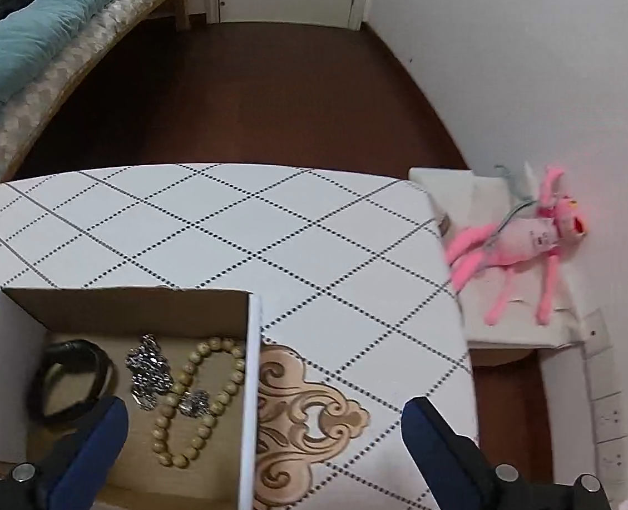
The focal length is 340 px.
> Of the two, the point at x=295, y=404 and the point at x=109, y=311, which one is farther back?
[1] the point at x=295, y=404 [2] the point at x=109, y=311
[1] the point at x=295, y=404
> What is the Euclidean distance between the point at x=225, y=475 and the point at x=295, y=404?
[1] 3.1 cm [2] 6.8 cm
[2] 6.8 cm
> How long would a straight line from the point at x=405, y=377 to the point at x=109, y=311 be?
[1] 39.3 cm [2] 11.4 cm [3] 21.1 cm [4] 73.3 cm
[3] 21.1 cm
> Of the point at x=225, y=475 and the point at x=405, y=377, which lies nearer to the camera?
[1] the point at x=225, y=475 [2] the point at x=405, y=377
[1] the point at x=225, y=475
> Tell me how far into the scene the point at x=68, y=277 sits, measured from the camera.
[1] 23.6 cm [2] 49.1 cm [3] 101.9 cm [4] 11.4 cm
[1] 23.6 cm
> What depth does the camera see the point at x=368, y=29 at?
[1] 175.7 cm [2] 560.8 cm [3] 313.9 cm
[1] 175.7 cm
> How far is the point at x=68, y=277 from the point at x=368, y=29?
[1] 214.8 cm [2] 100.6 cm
[1] 214.8 cm
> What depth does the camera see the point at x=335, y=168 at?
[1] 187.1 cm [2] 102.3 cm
[2] 102.3 cm
